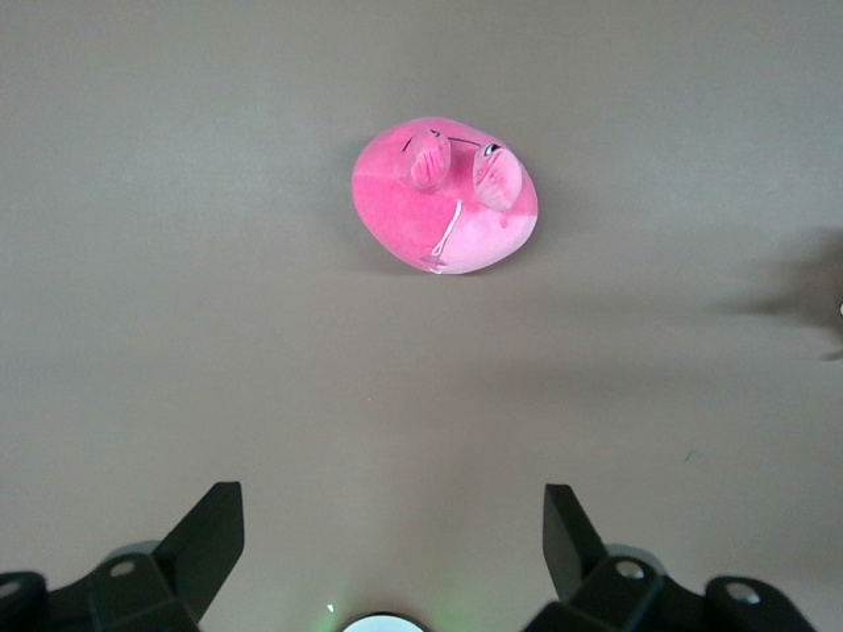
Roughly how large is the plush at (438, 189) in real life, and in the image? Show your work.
Real span ≈ 16.7 cm
Endpoints: (382, 133), (505, 256)
Apparent span = √((505 - 382)² + (256 - 133)²) = 174 px
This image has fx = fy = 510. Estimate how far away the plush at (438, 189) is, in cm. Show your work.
Depth = focal length · real span / apparent span = 510 · 16.7 / 174 = 48.9 cm
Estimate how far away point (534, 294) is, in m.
0.61
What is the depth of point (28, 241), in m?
0.61
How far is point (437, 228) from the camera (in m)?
0.47
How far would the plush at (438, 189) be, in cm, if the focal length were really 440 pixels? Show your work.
Depth = focal length · real span / apparent span = 440 · 16.7 / 174 = 42.2 cm
